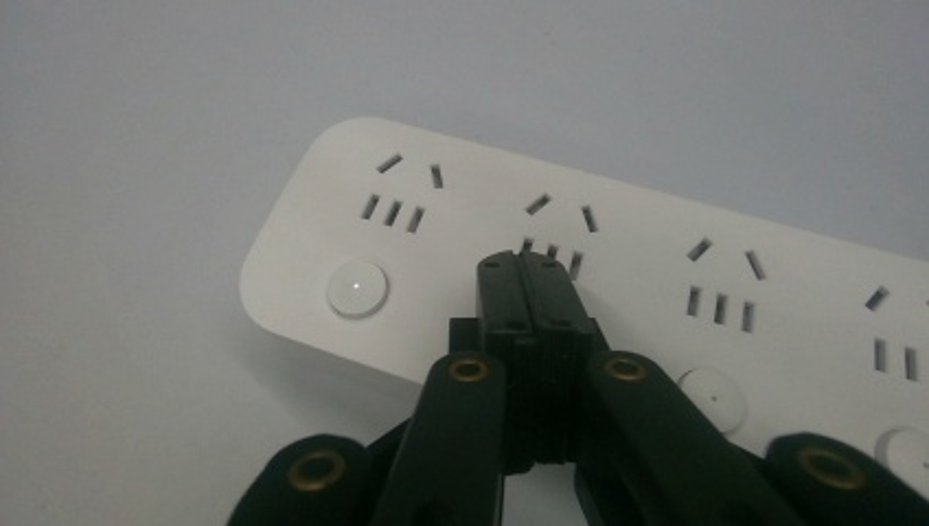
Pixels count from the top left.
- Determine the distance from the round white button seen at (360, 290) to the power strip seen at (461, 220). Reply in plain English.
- Around 3.1 centimetres.
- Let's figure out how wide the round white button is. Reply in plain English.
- 1.4 centimetres, roughly.
